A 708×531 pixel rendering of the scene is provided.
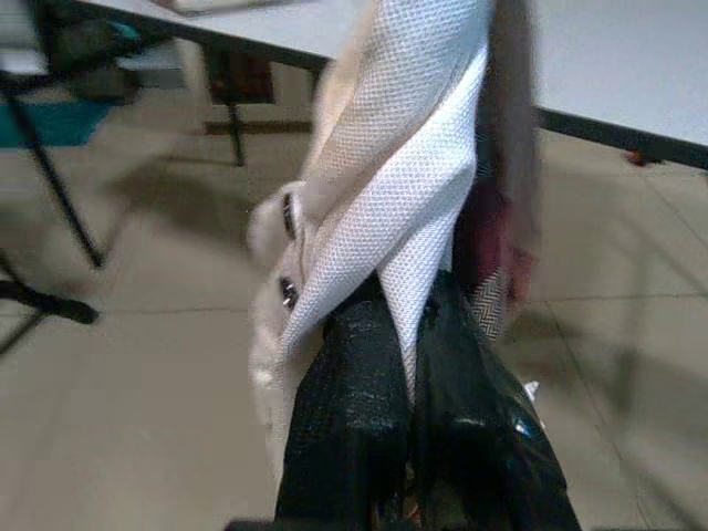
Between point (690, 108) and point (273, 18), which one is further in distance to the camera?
point (273, 18)

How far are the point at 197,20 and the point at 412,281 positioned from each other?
0.48 m

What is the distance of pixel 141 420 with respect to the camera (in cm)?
85.8

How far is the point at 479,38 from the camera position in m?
0.06

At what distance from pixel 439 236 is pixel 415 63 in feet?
0.08

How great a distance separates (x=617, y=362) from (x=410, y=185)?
3.570 ft

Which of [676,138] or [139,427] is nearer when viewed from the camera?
[676,138]

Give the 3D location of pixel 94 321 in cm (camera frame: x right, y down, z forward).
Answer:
(-59.4, 11.6, 100.6)

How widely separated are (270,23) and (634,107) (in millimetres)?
337

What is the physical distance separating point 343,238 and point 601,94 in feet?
1.20

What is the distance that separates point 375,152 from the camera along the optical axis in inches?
2.66

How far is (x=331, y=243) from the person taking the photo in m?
0.07

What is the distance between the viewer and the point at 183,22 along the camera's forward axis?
1.455 feet

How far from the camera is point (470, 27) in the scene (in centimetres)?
6.2

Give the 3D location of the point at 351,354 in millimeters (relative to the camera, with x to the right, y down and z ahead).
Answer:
(-1, 12, 62)

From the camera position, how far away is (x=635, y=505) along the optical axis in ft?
2.59

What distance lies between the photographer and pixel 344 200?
0.251ft

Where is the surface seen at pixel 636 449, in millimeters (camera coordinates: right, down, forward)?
(530, 342, 849)

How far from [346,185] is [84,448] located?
96.9 centimetres

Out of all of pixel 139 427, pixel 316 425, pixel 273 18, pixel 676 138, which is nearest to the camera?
pixel 316 425

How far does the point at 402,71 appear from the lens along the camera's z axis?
0.06m

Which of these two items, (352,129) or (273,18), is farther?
(273,18)

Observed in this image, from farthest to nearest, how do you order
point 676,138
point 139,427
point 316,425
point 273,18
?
point 139,427 > point 273,18 > point 676,138 > point 316,425
